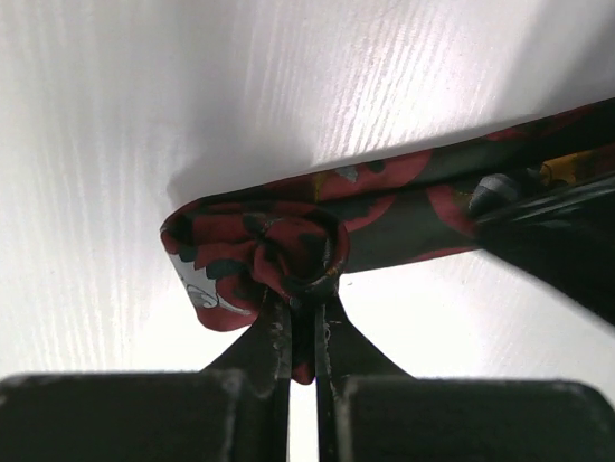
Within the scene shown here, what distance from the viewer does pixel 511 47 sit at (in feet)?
0.444

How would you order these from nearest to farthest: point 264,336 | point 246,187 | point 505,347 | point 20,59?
1. point 264,336
2. point 20,59
3. point 246,187
4. point 505,347

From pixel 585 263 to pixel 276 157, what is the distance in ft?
0.362

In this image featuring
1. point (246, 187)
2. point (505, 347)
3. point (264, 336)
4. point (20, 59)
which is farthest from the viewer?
point (505, 347)

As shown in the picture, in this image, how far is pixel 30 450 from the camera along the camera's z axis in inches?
1.18

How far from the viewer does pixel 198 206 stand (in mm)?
150

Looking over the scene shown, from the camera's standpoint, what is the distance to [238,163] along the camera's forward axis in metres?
0.147

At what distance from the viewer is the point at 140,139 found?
0.454 feet

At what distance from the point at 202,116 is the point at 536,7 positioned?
106 millimetres

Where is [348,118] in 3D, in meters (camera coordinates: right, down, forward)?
(0.013, -0.037, 0.143)

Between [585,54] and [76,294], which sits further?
[76,294]

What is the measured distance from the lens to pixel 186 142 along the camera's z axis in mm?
141

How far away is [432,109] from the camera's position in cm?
14.5

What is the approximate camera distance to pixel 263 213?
0.478 ft

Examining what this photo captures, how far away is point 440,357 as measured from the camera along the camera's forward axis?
0.231 metres

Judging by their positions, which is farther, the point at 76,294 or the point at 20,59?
the point at 76,294

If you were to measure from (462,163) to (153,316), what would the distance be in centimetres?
13.6

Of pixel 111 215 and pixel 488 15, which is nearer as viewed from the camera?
pixel 488 15

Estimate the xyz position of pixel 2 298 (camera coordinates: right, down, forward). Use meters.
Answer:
(-0.118, 0.026, 0.167)

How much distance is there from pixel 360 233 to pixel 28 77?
11.2 centimetres

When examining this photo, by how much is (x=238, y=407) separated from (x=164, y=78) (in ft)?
0.383

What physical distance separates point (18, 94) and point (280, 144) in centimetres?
7.8

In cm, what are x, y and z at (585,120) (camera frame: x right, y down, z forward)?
(9.5, -3.8, 14.8)
